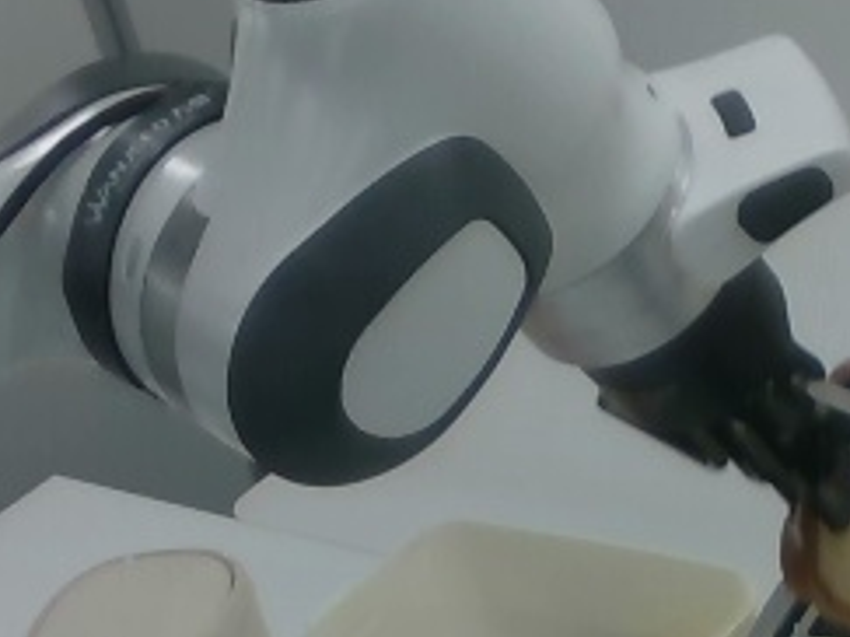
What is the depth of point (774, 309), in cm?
74.3
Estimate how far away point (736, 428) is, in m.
0.779
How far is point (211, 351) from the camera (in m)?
0.601
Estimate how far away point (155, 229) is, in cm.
62.0
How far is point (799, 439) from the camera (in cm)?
80.8
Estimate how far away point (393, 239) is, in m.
0.593
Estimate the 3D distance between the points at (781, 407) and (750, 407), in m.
0.015
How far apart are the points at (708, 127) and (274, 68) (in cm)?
16.0
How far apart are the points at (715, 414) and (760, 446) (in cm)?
5.0
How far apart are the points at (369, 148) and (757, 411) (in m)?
0.231
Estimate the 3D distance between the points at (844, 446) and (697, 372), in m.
0.075
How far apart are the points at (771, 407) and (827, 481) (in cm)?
5.5
